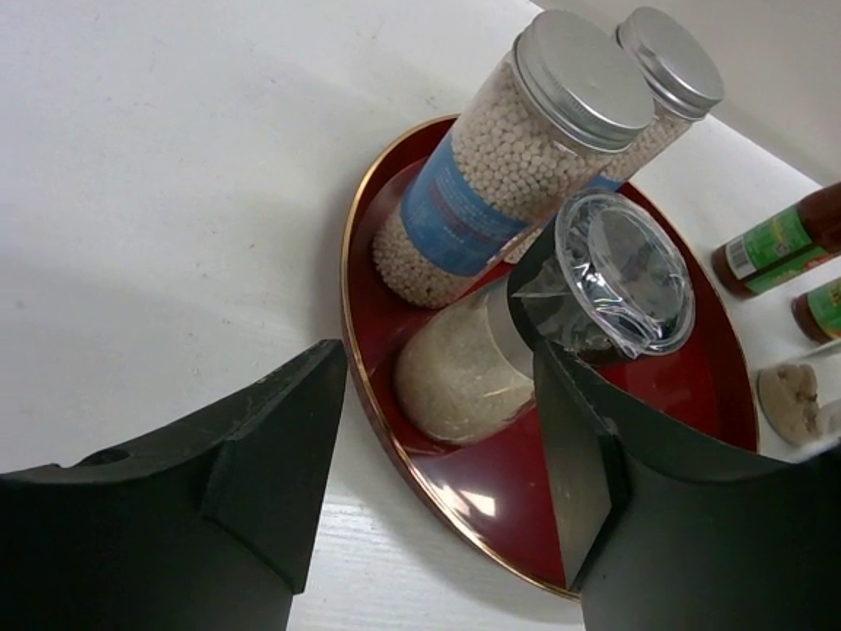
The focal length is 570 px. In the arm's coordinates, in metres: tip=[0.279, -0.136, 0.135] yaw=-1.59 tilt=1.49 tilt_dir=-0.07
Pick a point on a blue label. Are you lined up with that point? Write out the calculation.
Blue label: at (455, 229)
Going straight down, the gripper lands at: (289, 469)
Gap right in the image ≈ 0.034 m
Gap up in the image ≈ 0.091 m
Image right, in the arm's axes = (cos(yaw), sin(yaw)) = (cos(-1.59), sin(-1.59)) = (-0.019, -1.000)
Image up, in the arm's axes = (-sin(yaw), cos(yaw)) = (1.000, -0.019)
Move = gap right · image right + gap up · image up = 0.034 · (-0.019, -1.000) + 0.091 · (1.000, -0.019) = (0.090, -0.036) m
Goal = tip + move = (0.279, -0.136) + (0.090, -0.036) = (0.369, -0.172) m
Length of the move = √(0.090² + (-0.036)²) = 0.097 m
Lined up (within 0.02 m)? 0.097 ≥ 0.02, so no
